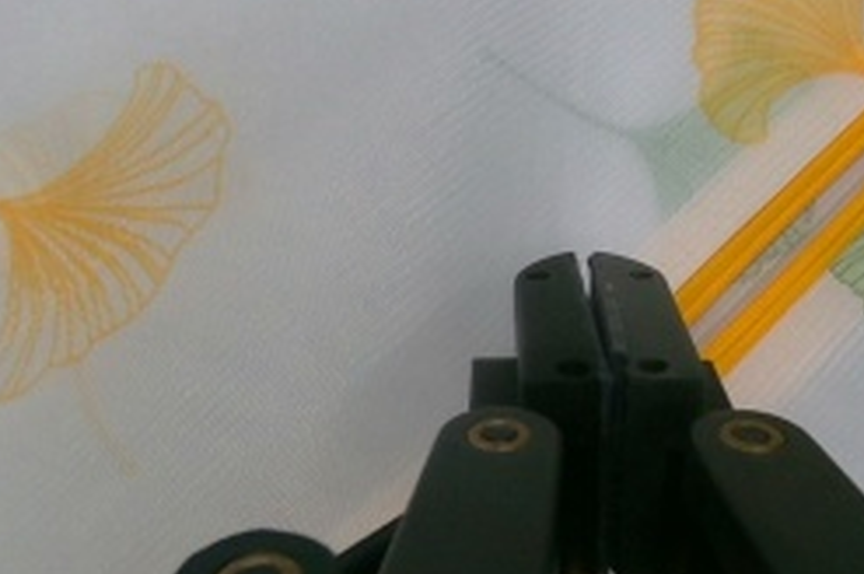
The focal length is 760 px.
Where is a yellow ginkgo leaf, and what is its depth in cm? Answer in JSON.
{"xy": [781, 1], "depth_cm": 13.3}
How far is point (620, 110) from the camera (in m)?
0.126
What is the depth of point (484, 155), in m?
0.123
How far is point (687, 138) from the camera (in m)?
0.125
